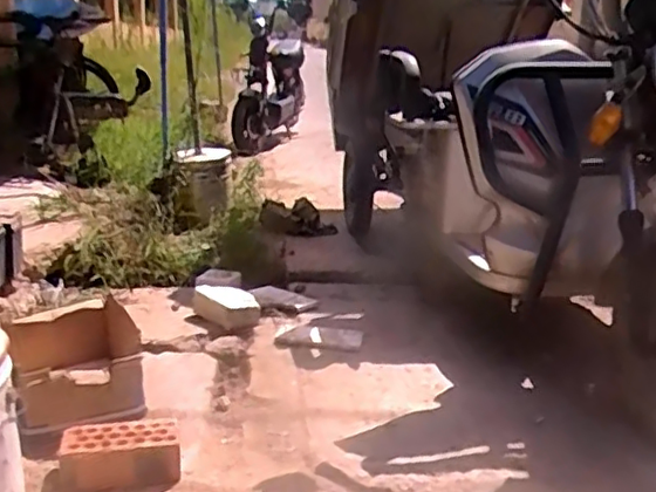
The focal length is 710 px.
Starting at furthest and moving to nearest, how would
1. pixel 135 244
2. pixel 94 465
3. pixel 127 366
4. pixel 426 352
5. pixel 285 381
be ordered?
pixel 135 244 → pixel 426 352 → pixel 285 381 → pixel 127 366 → pixel 94 465

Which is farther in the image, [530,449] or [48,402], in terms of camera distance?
[530,449]

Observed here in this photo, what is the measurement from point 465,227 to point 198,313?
0.94m

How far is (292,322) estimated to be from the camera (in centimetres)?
233.2

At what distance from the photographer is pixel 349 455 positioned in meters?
1.59

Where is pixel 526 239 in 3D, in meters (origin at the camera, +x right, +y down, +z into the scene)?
(0.527, -0.017, 1.931)

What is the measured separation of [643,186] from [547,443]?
678 millimetres

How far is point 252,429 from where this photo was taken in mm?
1696

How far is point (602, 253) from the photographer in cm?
187.1

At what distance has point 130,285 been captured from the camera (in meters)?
2.66

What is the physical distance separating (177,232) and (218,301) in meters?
0.68

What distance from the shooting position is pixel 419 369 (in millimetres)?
2039

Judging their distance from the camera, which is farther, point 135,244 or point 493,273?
point 135,244

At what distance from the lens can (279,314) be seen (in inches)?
94.40

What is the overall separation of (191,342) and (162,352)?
0.397ft

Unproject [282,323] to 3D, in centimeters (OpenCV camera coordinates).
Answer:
(-14.7, 25.3, 231.6)

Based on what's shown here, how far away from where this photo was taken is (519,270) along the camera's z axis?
1.97m

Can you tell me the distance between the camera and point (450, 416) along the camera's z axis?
178.4 cm

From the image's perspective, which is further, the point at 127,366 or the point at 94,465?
the point at 127,366

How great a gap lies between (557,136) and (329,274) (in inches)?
47.85

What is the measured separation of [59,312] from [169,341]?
0.36 meters

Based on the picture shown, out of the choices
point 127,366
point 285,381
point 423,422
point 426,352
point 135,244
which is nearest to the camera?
point 127,366

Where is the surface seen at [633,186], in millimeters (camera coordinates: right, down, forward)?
(742, -144, 1781)
